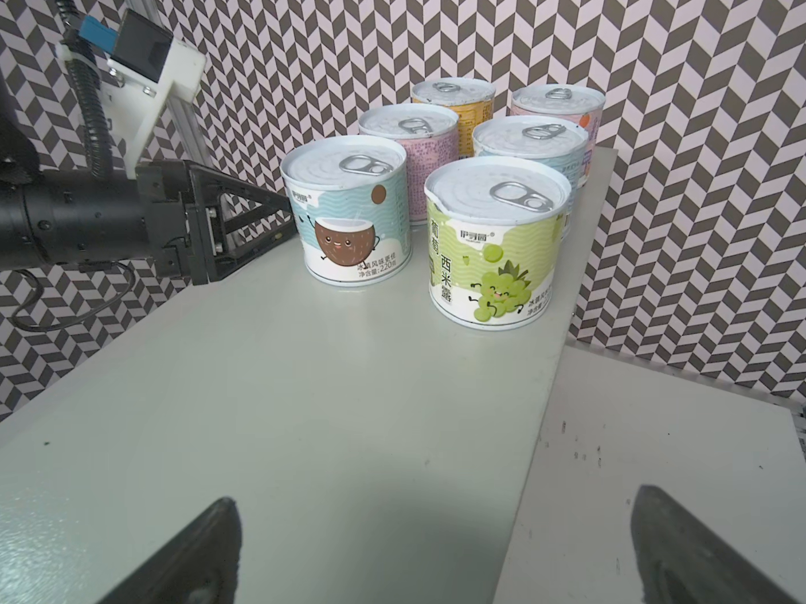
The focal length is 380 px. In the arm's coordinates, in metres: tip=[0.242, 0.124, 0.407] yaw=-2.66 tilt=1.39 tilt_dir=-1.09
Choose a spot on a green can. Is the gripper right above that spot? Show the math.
Green can: at (495, 248)
Spot straight below the gripper: (411, 591)
Error right in the picture ≈ 0.042 m
Error up in the picture ≈ 0.112 m
Picture right, in the arm's axes = (cos(yaw), sin(yaw)) = (cos(-2.66), sin(-2.66)) = (-0.886, -0.463)
Picture up, in the arm's axes = (-sin(yaw), cos(yaw)) = (0.463, -0.886)
Move = error right × picture right + error up × picture up = 0.042 × (-0.886, -0.463) + 0.112 × (0.463, -0.886) = (0.015, -0.119) m
Goal = tip + move = (0.242, 0.124) + (0.015, -0.119) = (0.257, 0.005) m
Length of the move = √(0.015² + (-0.119)²) = 0.120 m
Lined up (within 0.02 m)? 0.120 ≥ 0.02, so no
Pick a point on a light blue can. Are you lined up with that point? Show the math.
Light blue can: at (345, 218)
Spot straight below the gripper: (411, 591)
Error right in the picture ≈ -0.034 m
Error up in the picture ≈ 0.152 m
Picture right, in the arm's axes = (cos(yaw), sin(yaw)) = (cos(-2.66), sin(-2.66)) = (-0.886, -0.463)
Picture up, in the arm's axes = (-sin(yaw), cos(yaw)) = (0.463, -0.886)
Move = error right × picture right + error up × picture up = -0.034 × (-0.886, -0.463) + 0.152 × (0.463, -0.886) = (0.101, -0.119) m
Goal = tip + move = (0.242, 0.124) + (0.101, -0.119) = (0.343, 0.005) m
Length of the move = √(0.101² + (-0.119)²) = 0.156 m
Lined up (within 0.02 m)? 0.156 ≥ 0.02, so no
